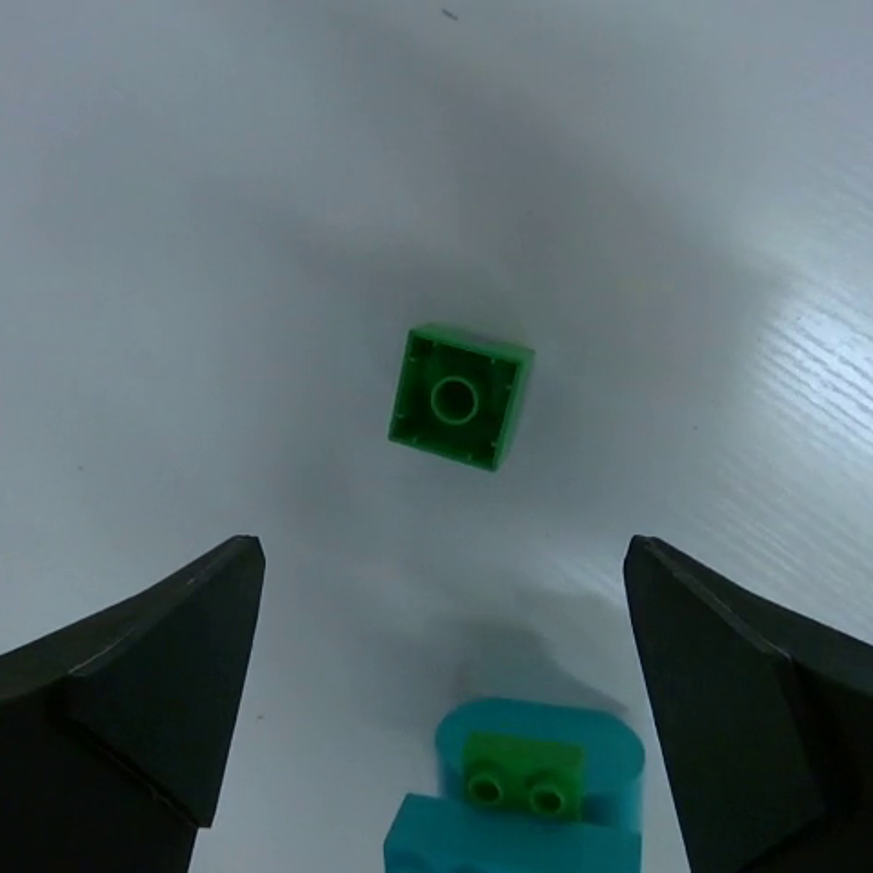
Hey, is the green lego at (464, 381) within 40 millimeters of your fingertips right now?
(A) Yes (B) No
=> B
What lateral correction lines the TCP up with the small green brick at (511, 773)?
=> right by 17 millimeters
